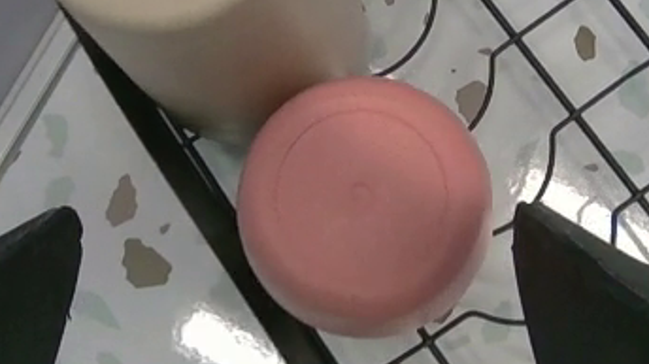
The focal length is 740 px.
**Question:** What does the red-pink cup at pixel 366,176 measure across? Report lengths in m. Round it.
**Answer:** 0.06m.

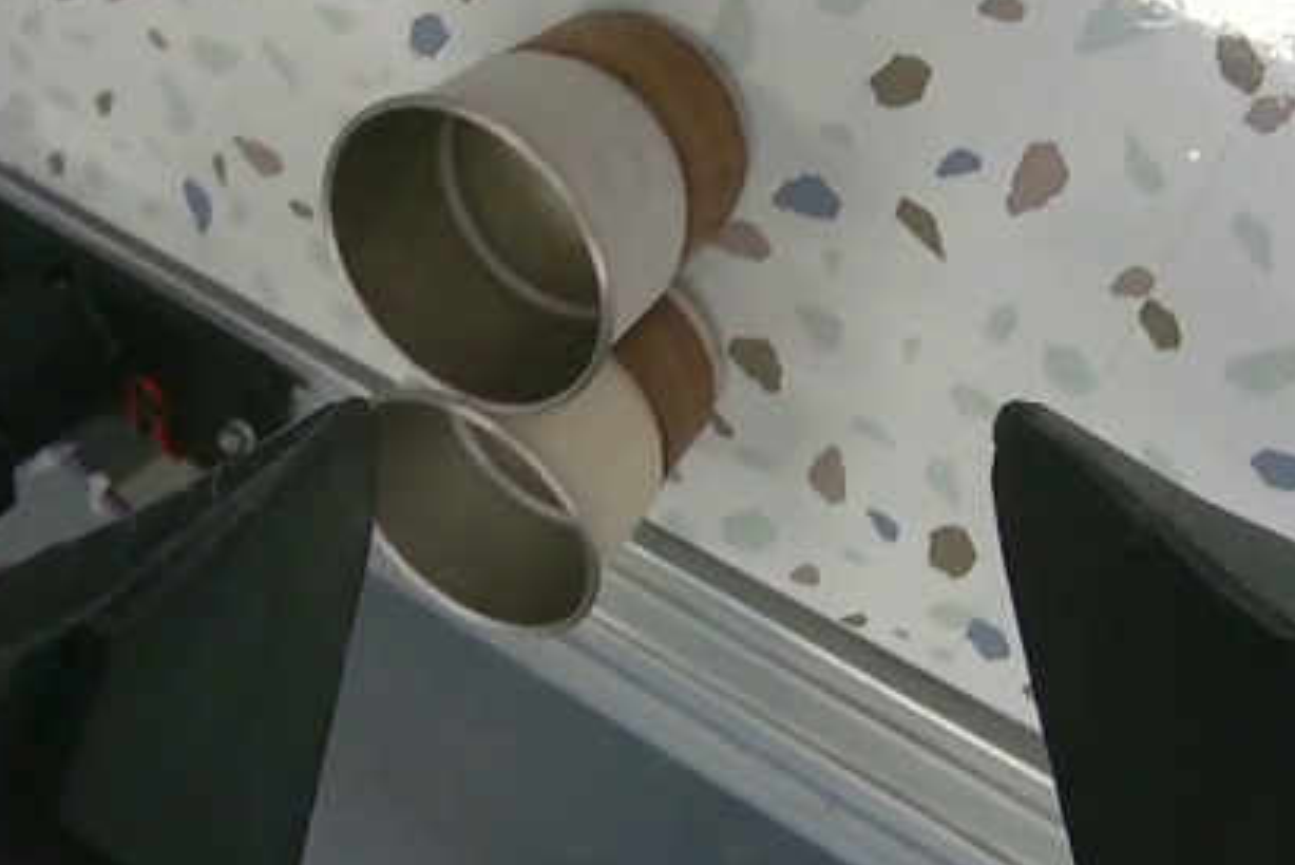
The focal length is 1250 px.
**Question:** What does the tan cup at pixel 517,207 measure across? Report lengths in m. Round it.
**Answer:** 0.07m.

